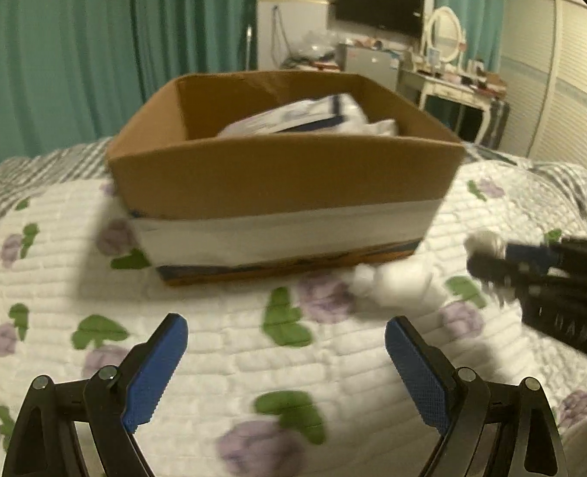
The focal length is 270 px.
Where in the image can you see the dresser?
(450, 88)

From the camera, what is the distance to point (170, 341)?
9.3 centimetres

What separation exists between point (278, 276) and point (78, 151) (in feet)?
1.454

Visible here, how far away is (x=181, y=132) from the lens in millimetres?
253

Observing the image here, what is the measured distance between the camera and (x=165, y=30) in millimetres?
1339

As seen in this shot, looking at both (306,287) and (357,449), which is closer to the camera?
(357,449)

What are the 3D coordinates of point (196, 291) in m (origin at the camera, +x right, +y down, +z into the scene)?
(-0.071, 0.039, 0.185)

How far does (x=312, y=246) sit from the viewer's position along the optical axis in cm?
17.3

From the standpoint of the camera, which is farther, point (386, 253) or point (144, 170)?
point (386, 253)

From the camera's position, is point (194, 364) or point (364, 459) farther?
point (194, 364)

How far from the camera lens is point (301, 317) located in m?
0.180

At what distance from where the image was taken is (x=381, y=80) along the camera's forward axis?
149.7 cm

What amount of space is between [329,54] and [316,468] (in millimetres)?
1823

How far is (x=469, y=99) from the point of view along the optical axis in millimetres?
1523

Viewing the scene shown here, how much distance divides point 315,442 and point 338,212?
13.7 centimetres

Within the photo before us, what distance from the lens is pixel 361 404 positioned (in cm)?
13.9

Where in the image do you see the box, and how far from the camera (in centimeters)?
(282,179), 13.2 centimeters

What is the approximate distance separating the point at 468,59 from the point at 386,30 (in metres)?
0.822

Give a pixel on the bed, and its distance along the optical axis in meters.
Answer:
(200, 369), 0.148 meters

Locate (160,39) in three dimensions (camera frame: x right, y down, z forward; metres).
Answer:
(-0.956, -1.476, 1.370)
